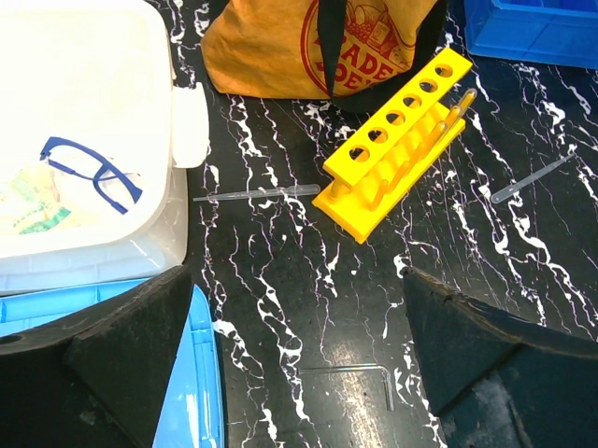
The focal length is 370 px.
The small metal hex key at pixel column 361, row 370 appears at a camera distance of 38.3 cm.
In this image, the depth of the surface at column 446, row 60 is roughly 42.7 cm.
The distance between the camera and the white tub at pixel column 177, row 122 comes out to 30.2 cm.
